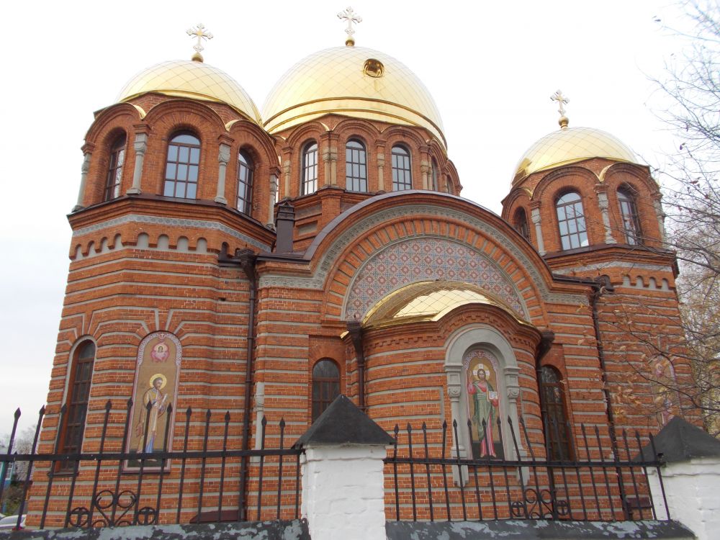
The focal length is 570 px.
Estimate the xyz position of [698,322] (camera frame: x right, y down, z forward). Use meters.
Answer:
(6.43, 0.99, 10.91)

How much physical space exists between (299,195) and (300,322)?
20.5ft

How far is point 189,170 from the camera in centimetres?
1276

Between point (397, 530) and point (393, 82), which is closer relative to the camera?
point (397, 530)

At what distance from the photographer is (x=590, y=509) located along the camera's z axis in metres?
11.7

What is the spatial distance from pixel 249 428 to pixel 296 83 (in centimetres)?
1199

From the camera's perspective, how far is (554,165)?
16906 mm

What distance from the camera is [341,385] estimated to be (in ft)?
38.2

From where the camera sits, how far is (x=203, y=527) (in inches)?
160

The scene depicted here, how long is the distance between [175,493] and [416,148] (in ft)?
38.9

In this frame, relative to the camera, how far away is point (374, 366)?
36.3 ft

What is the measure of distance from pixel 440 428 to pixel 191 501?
4540 millimetres

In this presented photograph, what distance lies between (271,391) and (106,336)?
3.36 metres

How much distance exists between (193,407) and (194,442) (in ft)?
2.05

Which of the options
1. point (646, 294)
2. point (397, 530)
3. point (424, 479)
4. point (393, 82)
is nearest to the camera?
point (397, 530)

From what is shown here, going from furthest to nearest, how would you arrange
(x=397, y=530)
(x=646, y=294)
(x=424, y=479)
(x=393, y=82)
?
(x=393, y=82)
(x=646, y=294)
(x=424, y=479)
(x=397, y=530)

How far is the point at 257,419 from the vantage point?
10781 mm

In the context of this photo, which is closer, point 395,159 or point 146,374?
point 146,374

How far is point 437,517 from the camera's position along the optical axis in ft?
31.1

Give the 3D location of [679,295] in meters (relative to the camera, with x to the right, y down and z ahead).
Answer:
(4.90, 0.39, 8.80)

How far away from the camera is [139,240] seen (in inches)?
463

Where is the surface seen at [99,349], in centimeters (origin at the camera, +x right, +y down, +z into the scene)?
(-499, 152, 1098)

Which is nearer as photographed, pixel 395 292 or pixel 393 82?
pixel 395 292
